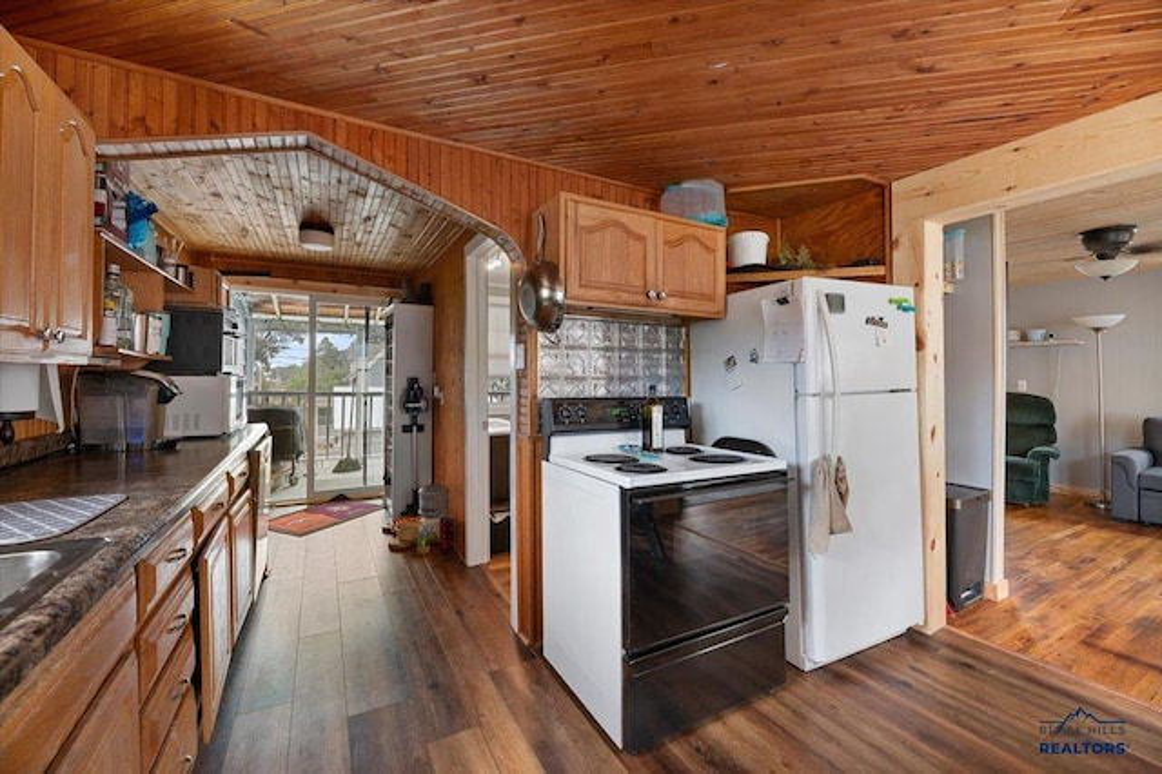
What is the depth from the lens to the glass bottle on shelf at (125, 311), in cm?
205.7
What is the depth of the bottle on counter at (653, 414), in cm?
230.5
